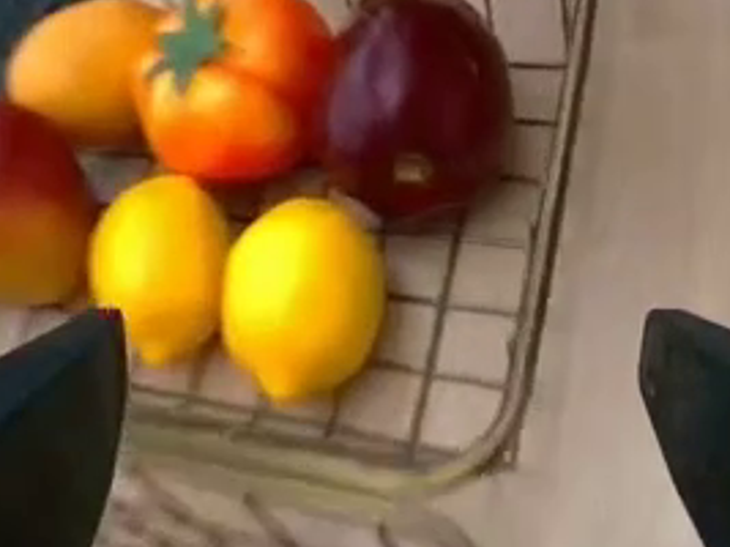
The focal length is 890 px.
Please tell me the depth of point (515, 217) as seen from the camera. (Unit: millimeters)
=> 315 millimeters.
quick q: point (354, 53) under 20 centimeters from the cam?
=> No.
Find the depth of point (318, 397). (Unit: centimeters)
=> 31.0 centimeters.
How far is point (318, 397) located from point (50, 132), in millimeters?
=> 141 millimeters.
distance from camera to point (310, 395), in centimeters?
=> 29.1 centimeters.
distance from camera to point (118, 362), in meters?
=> 0.102 meters.
